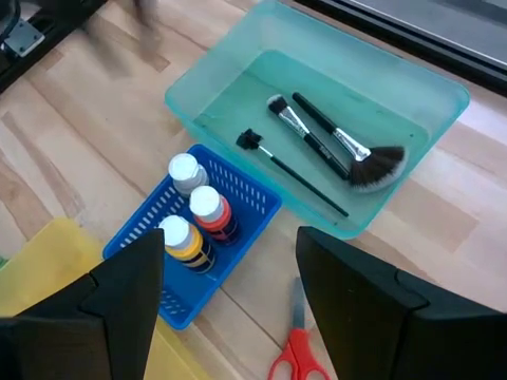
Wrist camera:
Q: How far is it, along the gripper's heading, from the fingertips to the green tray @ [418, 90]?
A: About 26.6 cm.
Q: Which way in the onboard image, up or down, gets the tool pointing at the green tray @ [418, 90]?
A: Move up in the image.
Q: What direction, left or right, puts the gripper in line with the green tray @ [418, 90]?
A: Right, no doubt.
